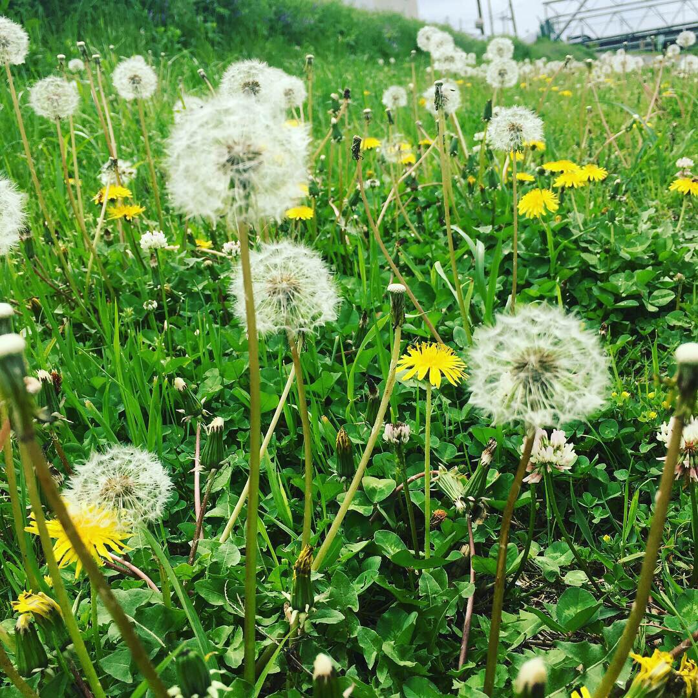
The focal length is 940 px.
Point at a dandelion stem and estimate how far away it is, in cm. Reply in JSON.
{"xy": [252, 464], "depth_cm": 30.8}
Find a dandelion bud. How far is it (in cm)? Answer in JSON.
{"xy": [302, 582], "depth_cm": 33.5}
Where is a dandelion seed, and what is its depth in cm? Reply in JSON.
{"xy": [538, 368], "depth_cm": 30.7}
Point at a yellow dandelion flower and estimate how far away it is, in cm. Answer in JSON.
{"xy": [90, 534], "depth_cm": 34.7}
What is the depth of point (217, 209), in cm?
29.8
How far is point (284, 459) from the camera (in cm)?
48.9
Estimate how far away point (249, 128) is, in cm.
30.0
